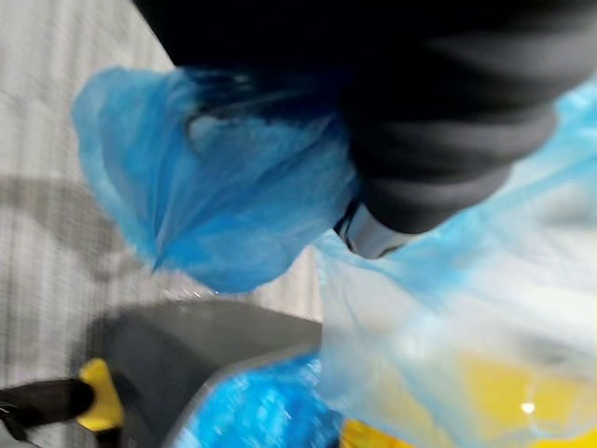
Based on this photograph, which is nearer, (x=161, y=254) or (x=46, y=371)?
(x=161, y=254)

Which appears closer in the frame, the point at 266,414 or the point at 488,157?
the point at 488,157

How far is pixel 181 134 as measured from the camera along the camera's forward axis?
88mm

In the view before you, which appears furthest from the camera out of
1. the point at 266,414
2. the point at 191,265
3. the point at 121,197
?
the point at 266,414

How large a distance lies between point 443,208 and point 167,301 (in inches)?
23.40

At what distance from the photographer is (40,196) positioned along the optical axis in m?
0.426

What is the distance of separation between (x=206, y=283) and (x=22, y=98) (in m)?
0.535

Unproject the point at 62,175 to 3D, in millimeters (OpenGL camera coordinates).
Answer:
(-384, 88, -444)

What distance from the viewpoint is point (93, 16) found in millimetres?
462

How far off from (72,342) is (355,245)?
559 millimetres

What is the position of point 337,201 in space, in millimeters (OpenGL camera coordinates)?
(10, 10, -87)

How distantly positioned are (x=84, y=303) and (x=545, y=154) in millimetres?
607

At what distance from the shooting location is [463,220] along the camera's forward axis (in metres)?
0.172

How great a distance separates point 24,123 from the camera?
410 millimetres

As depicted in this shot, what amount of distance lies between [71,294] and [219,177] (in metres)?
0.519

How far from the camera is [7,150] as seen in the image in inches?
15.69

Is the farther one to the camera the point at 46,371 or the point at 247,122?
the point at 46,371

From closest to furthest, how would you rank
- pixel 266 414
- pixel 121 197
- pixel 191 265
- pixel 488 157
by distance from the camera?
pixel 488 157, pixel 191 265, pixel 121 197, pixel 266 414

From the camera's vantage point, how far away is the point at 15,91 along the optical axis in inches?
15.77

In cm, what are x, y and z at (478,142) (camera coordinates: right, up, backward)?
(2.9, 1.5, -4.7)

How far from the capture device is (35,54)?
0.414 meters

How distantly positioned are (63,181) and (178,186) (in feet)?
1.603

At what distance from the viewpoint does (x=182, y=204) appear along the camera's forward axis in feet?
0.269
